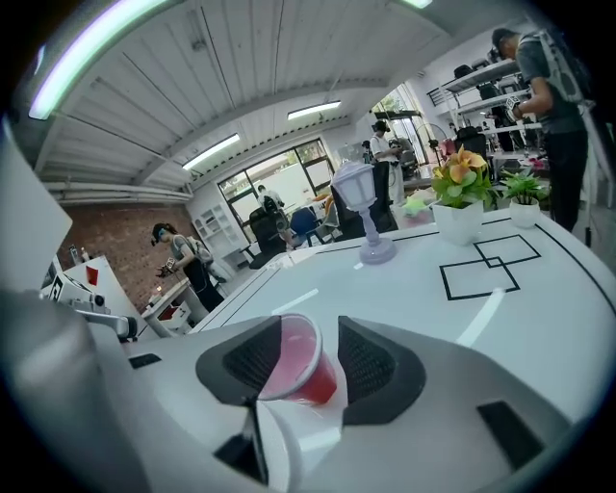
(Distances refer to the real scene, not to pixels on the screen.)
Measured point to point, the spot at (362, 305) and the spot at (218, 218) are 427 centimetres apart.
In this image, the depth of the spot at (318, 180) is roughly 391 centimetres.
The distance of the spot at (363, 117) from the spot at (338, 214) is about 443 centimetres.
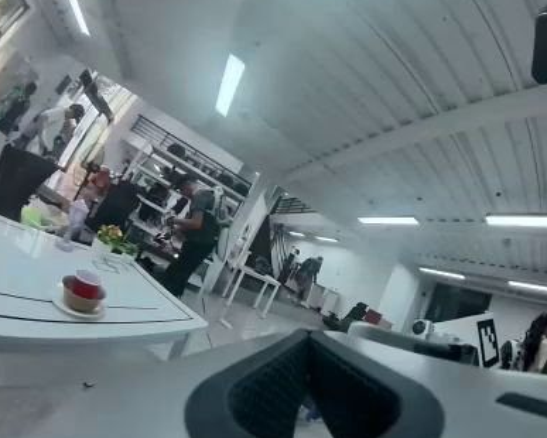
Measured point to point, the spot at (109, 208) and the spot at (375, 310) are 529 centimetres apart.
In this image, the depth of the spot at (414, 191) is roughly 272 centimetres.
The distance of the spot at (310, 369) from the spot at (301, 247) is about 524 centimetres.
